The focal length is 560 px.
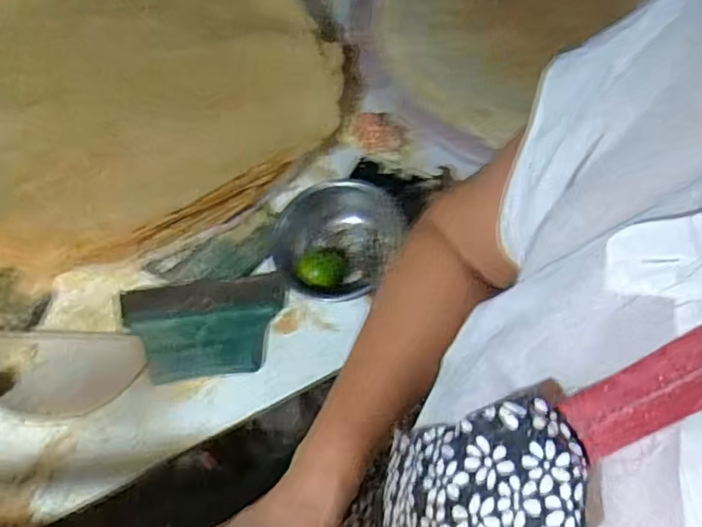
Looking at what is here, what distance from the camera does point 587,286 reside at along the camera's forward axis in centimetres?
21.2

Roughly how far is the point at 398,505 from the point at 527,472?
86mm

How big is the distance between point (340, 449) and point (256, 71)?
2.054 feet

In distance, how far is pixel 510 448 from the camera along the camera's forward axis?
0.229 m

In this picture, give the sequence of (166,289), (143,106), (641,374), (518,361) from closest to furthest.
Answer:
(641,374), (518,361), (166,289), (143,106)

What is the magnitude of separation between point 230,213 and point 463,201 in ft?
1.404

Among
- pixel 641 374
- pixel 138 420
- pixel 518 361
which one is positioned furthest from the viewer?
pixel 138 420

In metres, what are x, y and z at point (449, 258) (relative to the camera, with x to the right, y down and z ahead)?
(0.068, -0.003, 0.384)

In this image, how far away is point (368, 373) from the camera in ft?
1.201

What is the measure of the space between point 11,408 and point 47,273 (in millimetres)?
172

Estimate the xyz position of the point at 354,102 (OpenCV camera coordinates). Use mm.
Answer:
(5, -257, 889)

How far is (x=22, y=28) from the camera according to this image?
893 mm

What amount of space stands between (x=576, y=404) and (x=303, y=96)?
27.90 inches

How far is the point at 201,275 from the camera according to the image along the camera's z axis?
72.4 centimetres

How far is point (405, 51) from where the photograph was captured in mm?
908

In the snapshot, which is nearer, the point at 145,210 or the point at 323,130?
the point at 145,210

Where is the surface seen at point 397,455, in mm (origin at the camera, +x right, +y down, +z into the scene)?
(26, 105, 305)

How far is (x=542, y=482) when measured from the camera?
21.7 centimetres

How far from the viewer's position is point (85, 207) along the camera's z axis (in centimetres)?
71.2

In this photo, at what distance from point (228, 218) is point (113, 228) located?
0.462 ft

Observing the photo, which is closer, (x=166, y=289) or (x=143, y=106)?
(x=166, y=289)

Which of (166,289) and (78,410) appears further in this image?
(166,289)

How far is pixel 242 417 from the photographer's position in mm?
630
